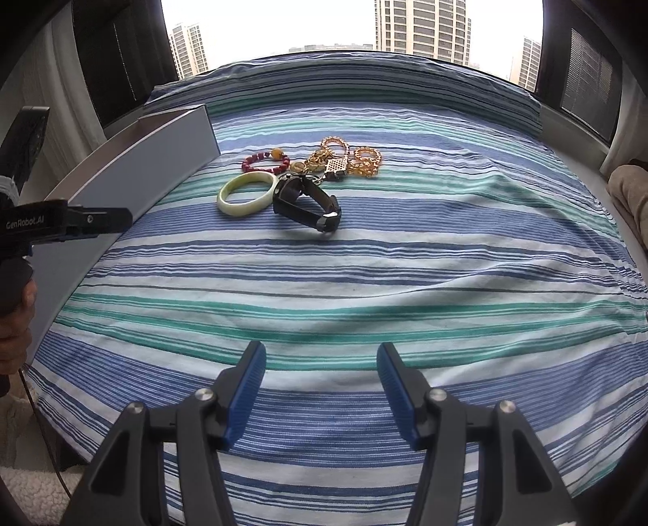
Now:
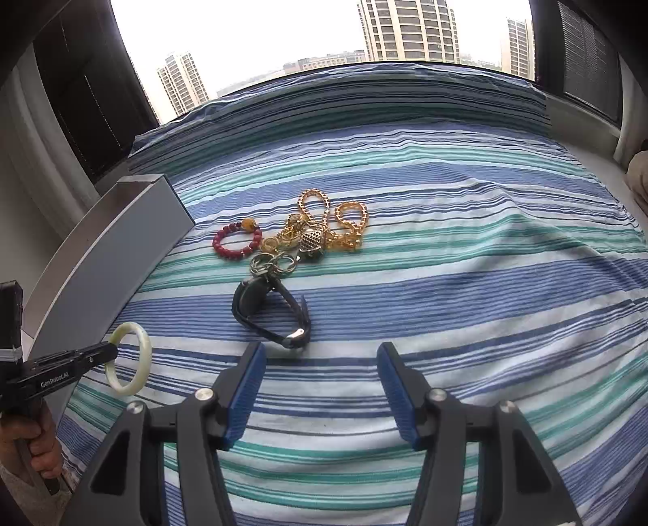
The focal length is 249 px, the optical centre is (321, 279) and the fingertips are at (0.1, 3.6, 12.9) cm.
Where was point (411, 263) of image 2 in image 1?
[416, 190]
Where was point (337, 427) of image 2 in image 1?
[365, 291]
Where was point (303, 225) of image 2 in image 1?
[328, 157]
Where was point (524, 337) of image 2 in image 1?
[508, 251]
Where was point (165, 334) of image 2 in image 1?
[190, 231]
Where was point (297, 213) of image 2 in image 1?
[321, 150]
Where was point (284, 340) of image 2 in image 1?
[319, 220]
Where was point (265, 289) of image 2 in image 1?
[299, 190]
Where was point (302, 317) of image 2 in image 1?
[334, 206]
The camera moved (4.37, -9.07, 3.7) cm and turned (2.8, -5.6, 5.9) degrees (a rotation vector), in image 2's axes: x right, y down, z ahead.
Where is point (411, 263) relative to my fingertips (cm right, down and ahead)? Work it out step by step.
Same point in image 1: (416, 190)
Lens distortion: too large to triangulate
Depth ≈ 22.5 cm
Right of the camera ≈ 8.5 cm
Down from the camera ≈ -1.5 cm
Offset = (right, down, depth) − fingertips = (8.5, -1.5, 22.5) − (0.1, 3.6, 12.9) = (8.4, -5.1, 9.6) cm
If I closed now, would that point be between the fingertips? no
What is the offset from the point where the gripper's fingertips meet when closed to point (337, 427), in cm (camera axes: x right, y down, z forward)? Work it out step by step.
Same point in image 1: (365, 291)
Lens distortion: too large to triangulate
Depth ≈ 15.3 cm
Right of the camera ≈ 1.1 cm
Down from the camera ≈ 10.4 cm
Offset = (right, down, depth) − fingertips = (1.1, 10.4, 15.3) − (0.1, 3.6, 12.9) = (1.0, 6.8, 2.4) cm
If I closed now, would that point be between the fingertips? no
